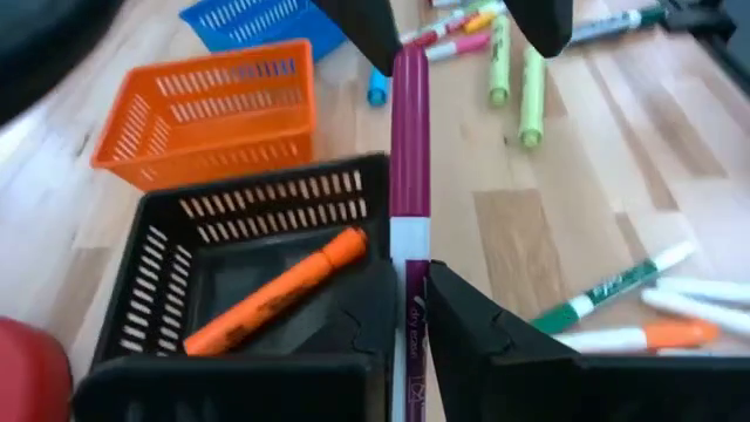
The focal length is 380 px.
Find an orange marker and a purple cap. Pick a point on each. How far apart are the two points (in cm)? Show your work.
Orange marker: pixel (225, 332), depth ≈ 21.0 cm
Purple cap: pixel (410, 116), depth ≈ 9.9 cm
Offset across the image ≈ 13.0 cm
Depth offset = 21.0 - 9.9 = 11.1 cm
Straight-line distance = √(offset across the image² + depth offset²) = √(13.0² + 11.1²) = 17.1 cm
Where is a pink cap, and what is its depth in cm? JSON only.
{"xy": [470, 42], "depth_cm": 37.0}
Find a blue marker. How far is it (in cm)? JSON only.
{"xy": [379, 94], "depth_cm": 33.2}
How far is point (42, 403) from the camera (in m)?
0.199
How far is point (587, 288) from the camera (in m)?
0.224
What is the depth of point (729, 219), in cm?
24.1
